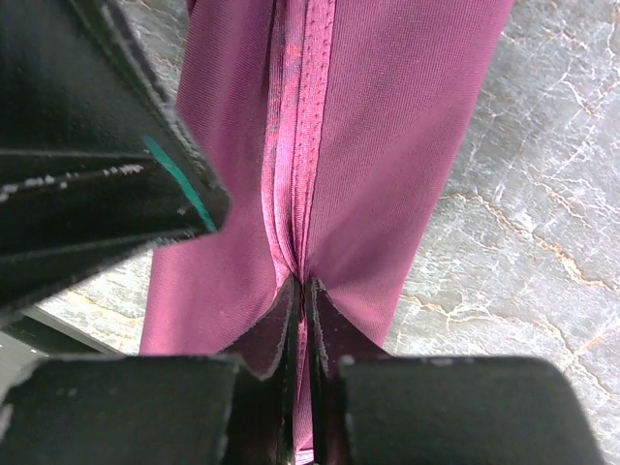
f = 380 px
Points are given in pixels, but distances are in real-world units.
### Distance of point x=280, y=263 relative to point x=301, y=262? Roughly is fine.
approximately 1 centimeter

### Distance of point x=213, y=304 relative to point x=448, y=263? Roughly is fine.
approximately 10 centimeters

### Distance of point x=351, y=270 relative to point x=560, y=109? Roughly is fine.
approximately 9 centimeters

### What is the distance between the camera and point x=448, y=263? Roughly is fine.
approximately 16 centimeters

